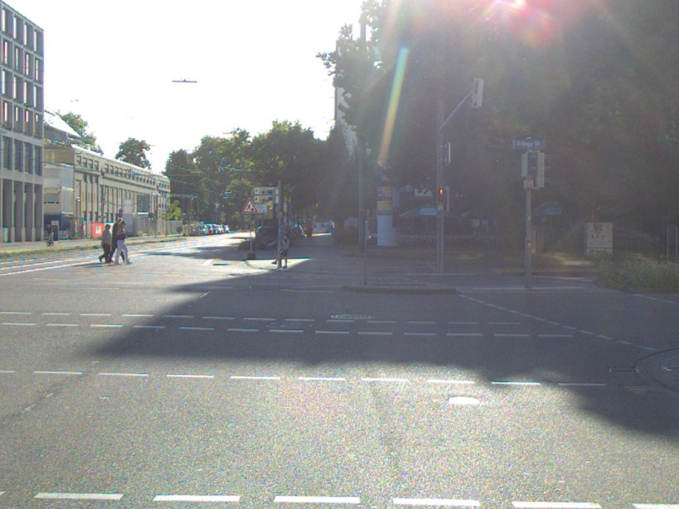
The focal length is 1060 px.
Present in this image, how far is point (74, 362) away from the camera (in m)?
12.2

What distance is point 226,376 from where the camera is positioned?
11.5 meters

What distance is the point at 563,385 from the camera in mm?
11265

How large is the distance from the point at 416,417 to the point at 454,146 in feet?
118

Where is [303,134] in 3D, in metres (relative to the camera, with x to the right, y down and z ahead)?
(-2.57, -8.14, 75.52)

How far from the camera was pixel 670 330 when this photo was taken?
16.9 metres

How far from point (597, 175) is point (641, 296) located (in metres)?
24.1

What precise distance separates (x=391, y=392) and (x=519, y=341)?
5288 millimetres

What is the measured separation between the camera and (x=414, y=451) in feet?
25.1

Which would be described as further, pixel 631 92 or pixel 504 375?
pixel 631 92

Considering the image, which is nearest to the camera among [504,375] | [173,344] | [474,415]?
[474,415]

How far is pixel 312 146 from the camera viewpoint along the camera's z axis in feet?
250

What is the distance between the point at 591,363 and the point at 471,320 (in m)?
5.38

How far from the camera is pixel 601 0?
1735 inches

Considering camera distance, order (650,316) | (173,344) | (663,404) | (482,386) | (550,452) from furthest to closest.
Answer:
(650,316) > (173,344) > (482,386) > (663,404) > (550,452)

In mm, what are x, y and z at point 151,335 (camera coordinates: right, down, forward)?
(-2688, 1103, 15309)

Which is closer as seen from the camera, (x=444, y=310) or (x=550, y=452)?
(x=550, y=452)

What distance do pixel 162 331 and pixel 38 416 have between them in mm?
7156

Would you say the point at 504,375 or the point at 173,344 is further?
the point at 173,344

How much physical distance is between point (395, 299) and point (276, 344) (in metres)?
8.31

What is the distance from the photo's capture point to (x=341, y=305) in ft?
69.2

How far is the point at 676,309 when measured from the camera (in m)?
20.1

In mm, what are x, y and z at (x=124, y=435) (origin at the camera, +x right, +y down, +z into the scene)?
(-1628, 1305, 8097)
